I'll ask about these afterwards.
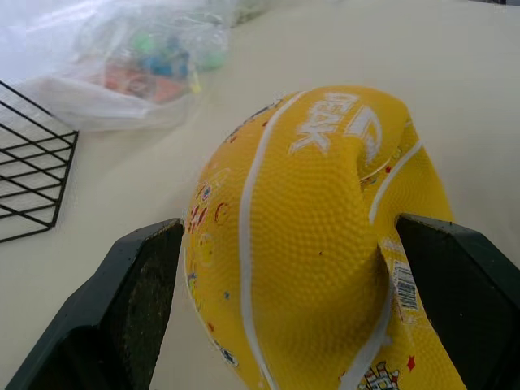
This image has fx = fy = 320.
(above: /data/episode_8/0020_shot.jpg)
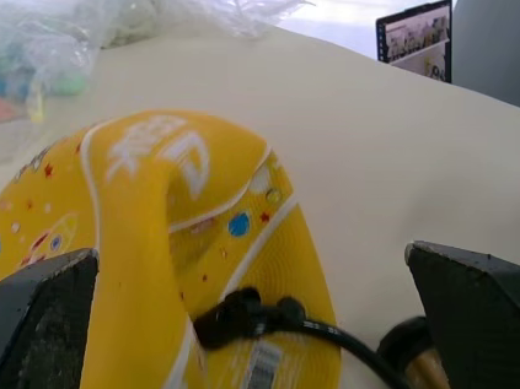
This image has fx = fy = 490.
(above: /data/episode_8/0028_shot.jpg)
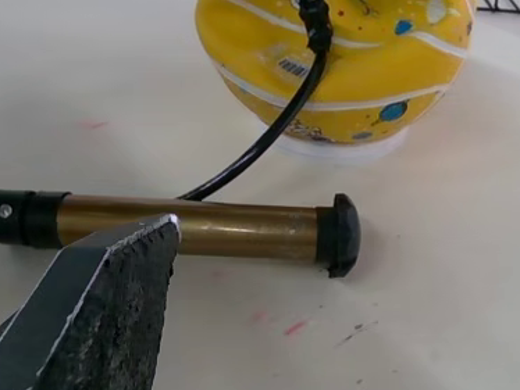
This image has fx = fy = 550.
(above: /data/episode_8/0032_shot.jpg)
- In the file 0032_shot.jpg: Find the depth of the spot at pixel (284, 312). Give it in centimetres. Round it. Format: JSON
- {"answer_cm": 27}
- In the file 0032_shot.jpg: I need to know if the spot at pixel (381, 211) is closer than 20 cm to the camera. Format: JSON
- {"answer": false}
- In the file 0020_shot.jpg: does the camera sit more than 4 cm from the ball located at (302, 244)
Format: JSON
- {"answer": true}
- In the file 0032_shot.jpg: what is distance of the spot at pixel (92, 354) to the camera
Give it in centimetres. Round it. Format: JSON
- {"answer_cm": 7}
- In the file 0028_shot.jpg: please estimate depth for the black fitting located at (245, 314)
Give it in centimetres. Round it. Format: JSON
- {"answer_cm": 19}
